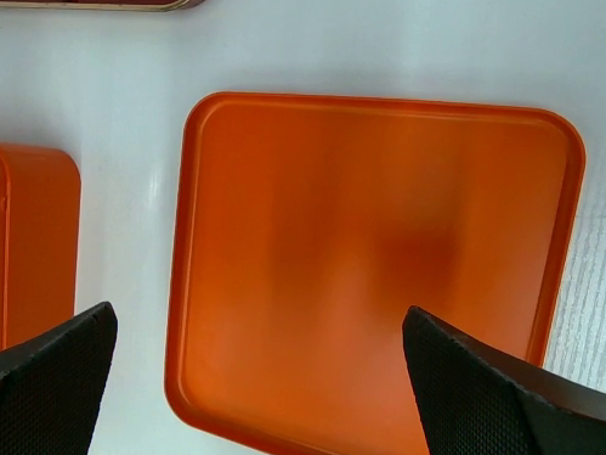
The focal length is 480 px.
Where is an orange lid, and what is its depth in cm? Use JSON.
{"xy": [333, 213], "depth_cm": 23.7}
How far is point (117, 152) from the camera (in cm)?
28.2
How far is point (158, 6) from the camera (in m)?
0.240
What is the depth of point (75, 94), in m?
0.288
